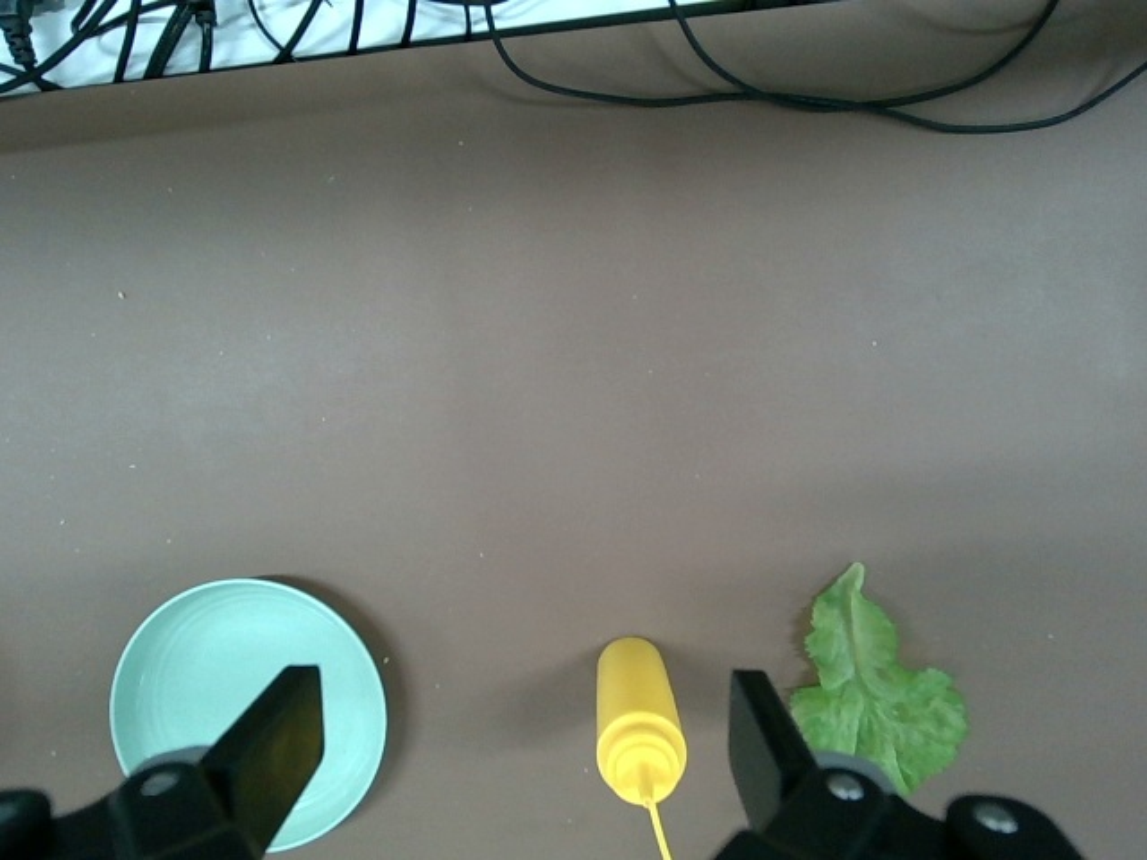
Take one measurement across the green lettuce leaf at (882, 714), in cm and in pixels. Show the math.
True size ≈ 13.5 cm
Endpoints: (812, 626), (930, 775)
Size in pixels = √((930 − 812)² + (775 − 626)²) = 190 px
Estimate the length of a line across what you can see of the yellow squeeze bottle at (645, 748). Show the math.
True size ≈ 4.6 cm
Endpoints: (597, 748), (685, 748)
Size in pixels = 685 − 597 = 88 px
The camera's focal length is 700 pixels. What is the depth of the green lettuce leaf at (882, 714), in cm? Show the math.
Distance from the camera = focal length × true size ÷ size in pixels = 700 × 13.5 ÷ 190 = 49.7 cm
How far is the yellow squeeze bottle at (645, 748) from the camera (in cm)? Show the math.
Distance from the camera = focal length × true size ÷ size in pixels = 700 × 4.6 ÷ 88 = 36.6 cm
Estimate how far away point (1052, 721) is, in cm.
49.4
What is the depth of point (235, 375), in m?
0.504
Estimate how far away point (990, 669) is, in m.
0.494
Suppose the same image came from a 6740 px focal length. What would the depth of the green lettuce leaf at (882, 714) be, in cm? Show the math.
Distance from the camera = focal length × true size ÷ size in pixels = 6740 × 13.5 ÷ 190 = 478.9 cm
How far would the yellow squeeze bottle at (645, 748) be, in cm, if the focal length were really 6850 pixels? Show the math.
Distance from the camera = focal length × true size ÷ size in pixels = 6850 × 4.6 ÷ 88 = 358.1 cm
